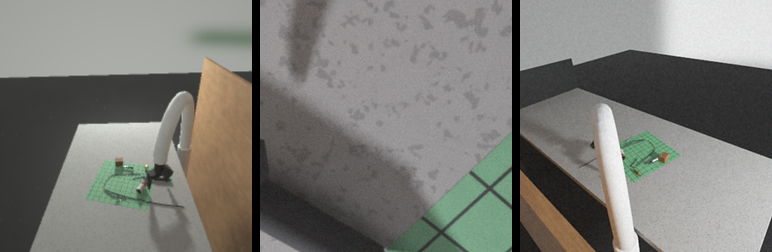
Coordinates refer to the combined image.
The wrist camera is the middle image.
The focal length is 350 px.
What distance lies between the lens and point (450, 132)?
0.143 metres

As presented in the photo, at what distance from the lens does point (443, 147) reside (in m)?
0.146

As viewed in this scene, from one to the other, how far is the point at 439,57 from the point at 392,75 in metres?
0.019

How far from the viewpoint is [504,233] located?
0.158 m

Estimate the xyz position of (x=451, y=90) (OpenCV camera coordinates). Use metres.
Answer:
(0.026, -0.014, 0.137)

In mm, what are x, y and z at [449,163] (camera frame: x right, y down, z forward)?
(27, 16, 148)

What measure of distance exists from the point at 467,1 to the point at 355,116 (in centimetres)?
6.1

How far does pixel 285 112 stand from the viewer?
144 millimetres

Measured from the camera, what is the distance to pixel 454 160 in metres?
0.147

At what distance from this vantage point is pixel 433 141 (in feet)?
0.476

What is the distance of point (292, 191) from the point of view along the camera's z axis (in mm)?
157

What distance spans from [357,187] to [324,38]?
2.52 inches

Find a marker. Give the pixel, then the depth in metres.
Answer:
[300,224], 0.143 metres

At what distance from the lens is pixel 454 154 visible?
14.7 centimetres
